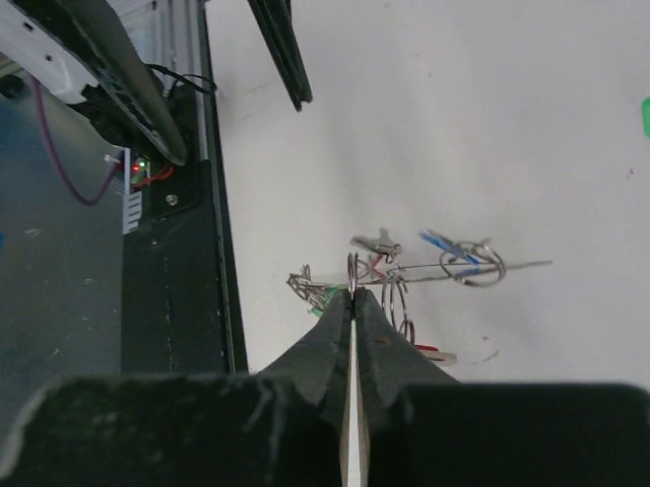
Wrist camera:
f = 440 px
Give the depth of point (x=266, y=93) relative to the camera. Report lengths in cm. 57.8 centimeters.
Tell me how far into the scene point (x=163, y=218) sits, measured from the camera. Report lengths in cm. 56.0 centimeters.
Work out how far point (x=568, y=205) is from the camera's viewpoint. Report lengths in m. 0.396 meters.
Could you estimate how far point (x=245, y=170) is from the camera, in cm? 54.5 centimeters.
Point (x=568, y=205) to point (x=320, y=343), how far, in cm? 38.2 centimeters.
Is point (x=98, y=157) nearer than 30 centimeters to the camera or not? No.
